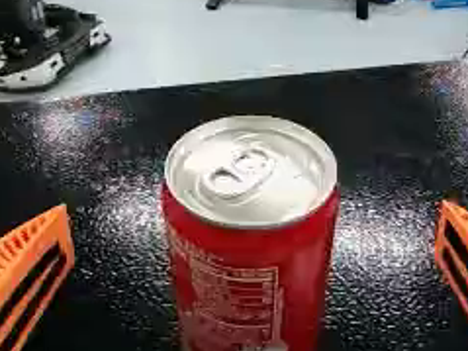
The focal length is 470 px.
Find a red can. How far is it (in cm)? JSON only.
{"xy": [251, 199], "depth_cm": 13.7}
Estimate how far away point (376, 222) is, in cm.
27.0
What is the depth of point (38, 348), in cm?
20.8
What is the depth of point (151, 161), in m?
0.316
